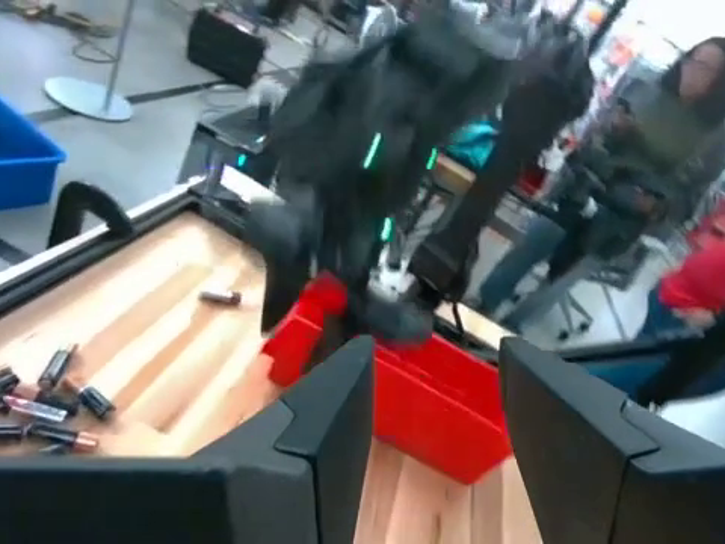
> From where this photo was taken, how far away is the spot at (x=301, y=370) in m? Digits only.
0.526
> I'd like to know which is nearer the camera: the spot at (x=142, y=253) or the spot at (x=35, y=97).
spot at (x=142, y=253)
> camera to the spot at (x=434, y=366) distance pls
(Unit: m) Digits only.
0.596
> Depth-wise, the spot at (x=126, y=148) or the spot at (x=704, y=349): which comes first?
spot at (x=704, y=349)
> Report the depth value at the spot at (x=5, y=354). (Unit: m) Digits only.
0.441
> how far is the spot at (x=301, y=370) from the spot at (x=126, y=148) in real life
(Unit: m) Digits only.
2.418
